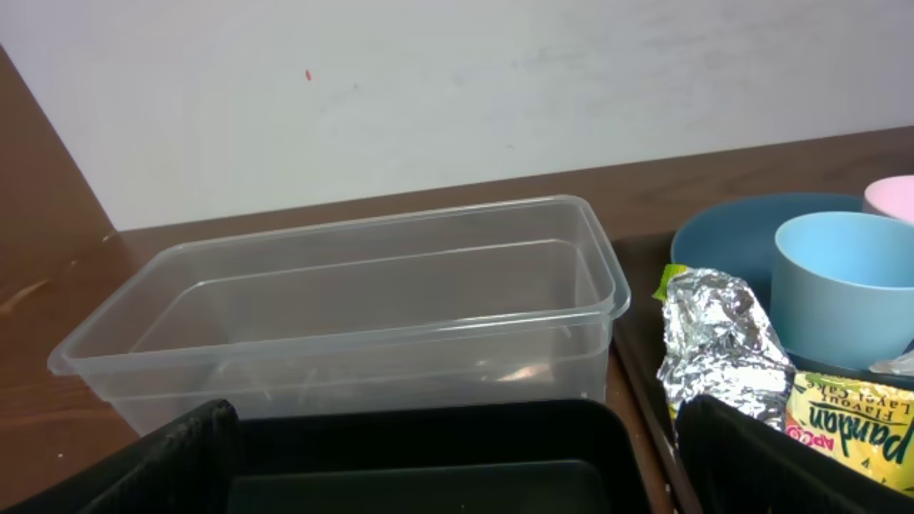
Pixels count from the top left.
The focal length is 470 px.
If a waterline drawn on the image rose steadily from its bottom edge, which of the light blue cup located at column 836, row 286 or the pinkish-white cup located at column 890, row 192 would it reach first? Return JSON.
Answer: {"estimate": "the light blue cup"}
Would sliding the pinkish-white cup located at column 890, row 192 rightward in the image start closing the horizontal gap to the silver-yellow wrapper located at column 724, row 363? Return JSON.
Answer: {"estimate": "no"}
Once the image is turned upside down by a half-turn rotation, is the pinkish-white cup located at column 890, row 192 on the right or left of the silver-yellow wrapper located at column 724, row 363? Return JSON.
Answer: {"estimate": "left"}
